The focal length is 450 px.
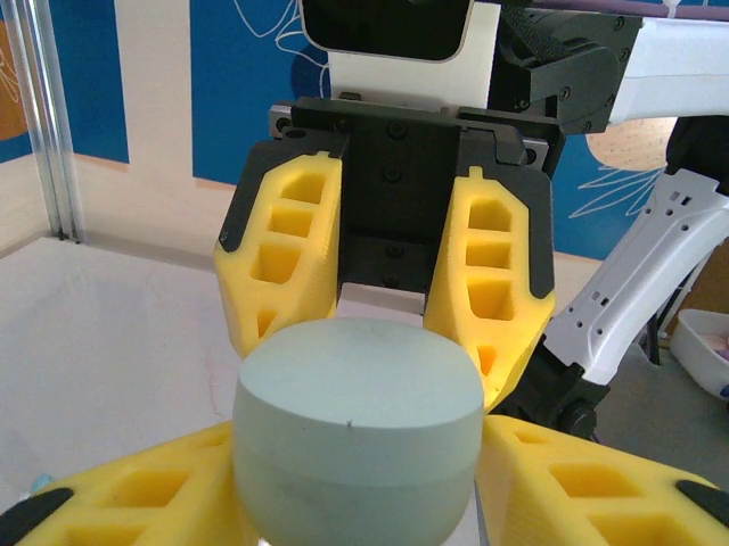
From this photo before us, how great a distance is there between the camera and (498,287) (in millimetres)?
105

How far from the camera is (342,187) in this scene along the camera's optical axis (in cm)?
13.1

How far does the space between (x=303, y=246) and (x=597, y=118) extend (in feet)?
0.63

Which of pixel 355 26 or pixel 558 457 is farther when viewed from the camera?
pixel 355 26

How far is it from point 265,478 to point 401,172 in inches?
4.12

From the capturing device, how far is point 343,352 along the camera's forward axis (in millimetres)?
76

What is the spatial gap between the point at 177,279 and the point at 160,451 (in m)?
0.68

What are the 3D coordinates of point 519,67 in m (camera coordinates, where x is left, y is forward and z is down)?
(-0.068, 0.195, -0.090)

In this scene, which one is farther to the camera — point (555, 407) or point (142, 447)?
point (142, 447)

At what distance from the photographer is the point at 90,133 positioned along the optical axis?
72.8 cm

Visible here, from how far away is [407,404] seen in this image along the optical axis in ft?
0.21

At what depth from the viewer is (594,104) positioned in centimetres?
21.4

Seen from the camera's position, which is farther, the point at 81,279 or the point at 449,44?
the point at 81,279

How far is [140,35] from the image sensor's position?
0.65m

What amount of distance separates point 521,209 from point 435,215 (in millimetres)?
41

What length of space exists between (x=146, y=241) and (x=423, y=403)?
0.85 m

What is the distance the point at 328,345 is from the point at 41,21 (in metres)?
0.82

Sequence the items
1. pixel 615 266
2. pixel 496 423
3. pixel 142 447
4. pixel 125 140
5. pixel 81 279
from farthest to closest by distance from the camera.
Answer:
pixel 125 140, pixel 81 279, pixel 142 447, pixel 615 266, pixel 496 423

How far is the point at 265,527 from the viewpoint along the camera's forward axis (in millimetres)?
64

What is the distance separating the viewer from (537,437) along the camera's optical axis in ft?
0.25

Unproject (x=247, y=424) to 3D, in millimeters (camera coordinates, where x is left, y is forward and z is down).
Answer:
(17, 64, 22)

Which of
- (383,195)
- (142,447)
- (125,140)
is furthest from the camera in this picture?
(125,140)

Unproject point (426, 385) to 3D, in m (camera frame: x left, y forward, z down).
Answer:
(-0.010, 0.069, 0.017)
